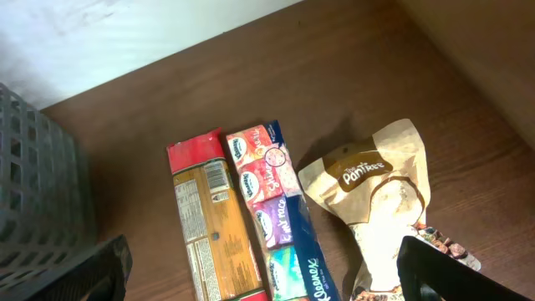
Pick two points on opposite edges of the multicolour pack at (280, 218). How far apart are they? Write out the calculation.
Real span ≈ 6.4 cm
Endpoints: (255, 227), (307, 209)
Span in pixels = √((307 − 255)² + (227 − 209)²) = 55 px
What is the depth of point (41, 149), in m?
0.357
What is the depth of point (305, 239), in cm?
29.8
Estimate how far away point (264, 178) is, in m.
0.333
